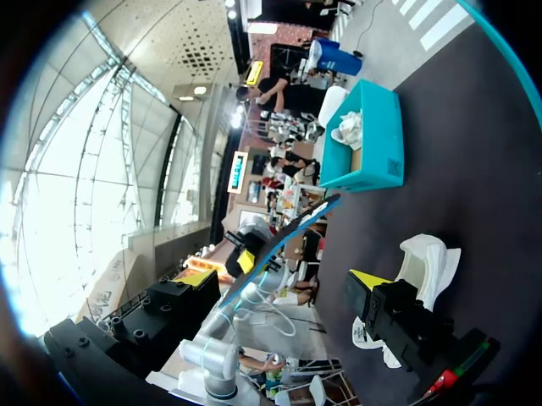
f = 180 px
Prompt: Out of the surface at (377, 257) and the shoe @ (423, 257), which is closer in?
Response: Looks like the shoe @ (423, 257).

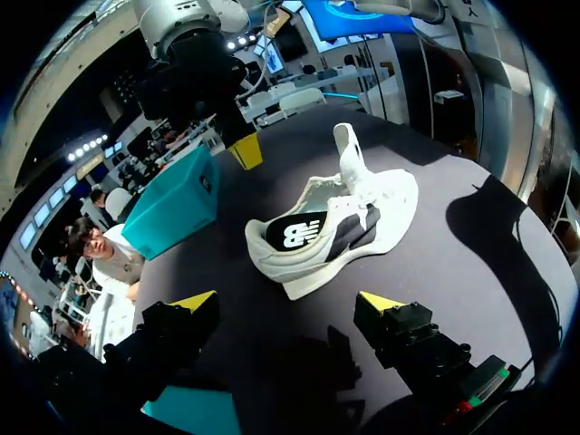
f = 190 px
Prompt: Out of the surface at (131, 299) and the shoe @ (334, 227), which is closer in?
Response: Looks like the shoe @ (334, 227).

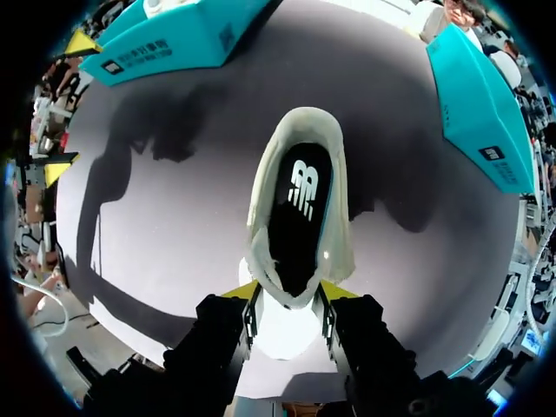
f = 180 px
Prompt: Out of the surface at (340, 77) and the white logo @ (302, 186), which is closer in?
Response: Looks like the white logo @ (302, 186).

